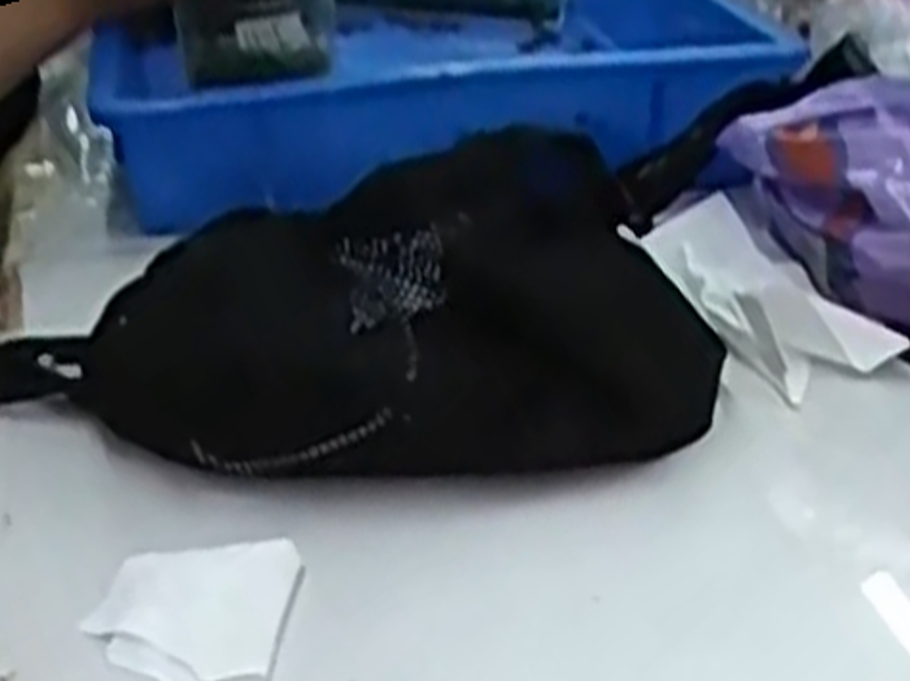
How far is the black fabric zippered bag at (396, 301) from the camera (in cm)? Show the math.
Edges: (81, 362), (723, 346)
Real size ~ 24.5 cm
Apparent size = sqrt((723 - 81)**2 + (362 - 346)**2) = 642 px
Focal length ~ 1500 px
Depth = focal length * real size / apparent size = 1500 * 24.5 / 642 = 57.2 cm
